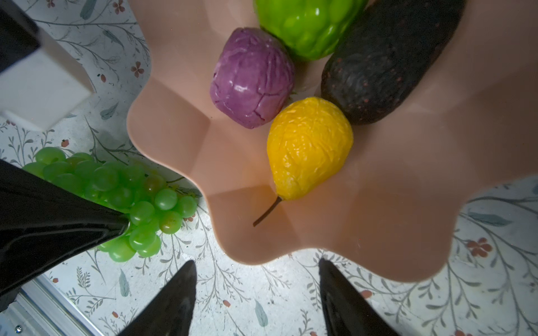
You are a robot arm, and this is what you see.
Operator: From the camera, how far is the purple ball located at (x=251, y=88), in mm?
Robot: about 107 millimetres
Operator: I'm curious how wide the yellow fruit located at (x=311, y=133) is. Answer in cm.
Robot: about 5.2 centimetres
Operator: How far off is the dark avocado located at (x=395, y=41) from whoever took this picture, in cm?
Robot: about 9.7 centimetres
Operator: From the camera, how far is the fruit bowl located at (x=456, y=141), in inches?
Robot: about 4.5 inches
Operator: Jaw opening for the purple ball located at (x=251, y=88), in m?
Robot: about 0.047 metres
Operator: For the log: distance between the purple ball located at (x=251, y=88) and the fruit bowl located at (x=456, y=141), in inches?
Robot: about 5.1 inches
